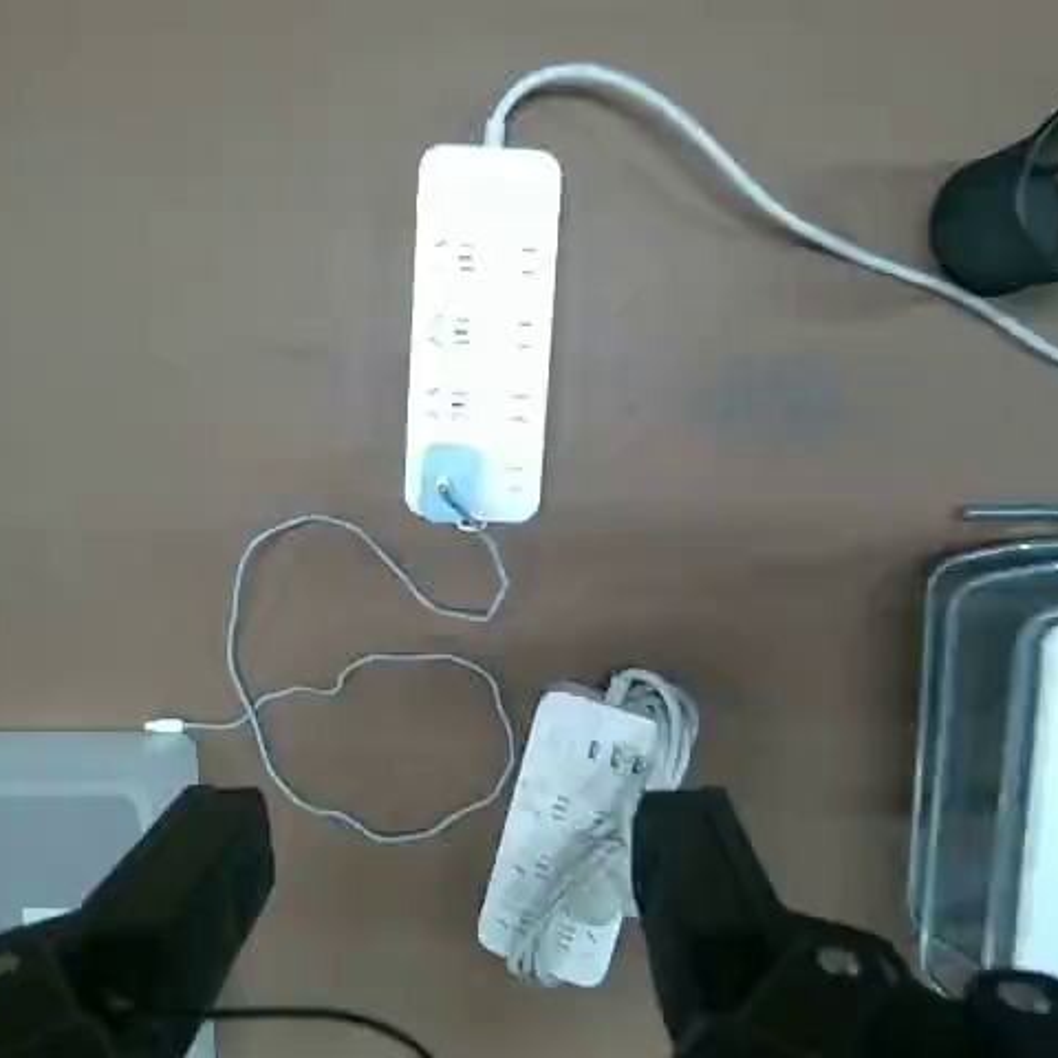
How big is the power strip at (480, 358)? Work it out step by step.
True span ≈ 20.9 cm
Endpoints: (473, 516), (491, 149)
Span in the image = √((491 − 473)² + (516 − 149)²) = 367 px
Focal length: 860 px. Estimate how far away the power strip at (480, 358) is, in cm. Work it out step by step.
Depth = focal length × true span ÷ span in the image = 860 × 20.9 ÷ 367 = 49.0 cm
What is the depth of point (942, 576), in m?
0.497
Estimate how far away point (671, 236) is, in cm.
50.8
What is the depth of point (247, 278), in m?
0.510
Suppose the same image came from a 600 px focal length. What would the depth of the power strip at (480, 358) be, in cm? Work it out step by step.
Depth = focal length × true span ÷ span in the image = 600 × 20.9 ÷ 367 = 34.2 cm
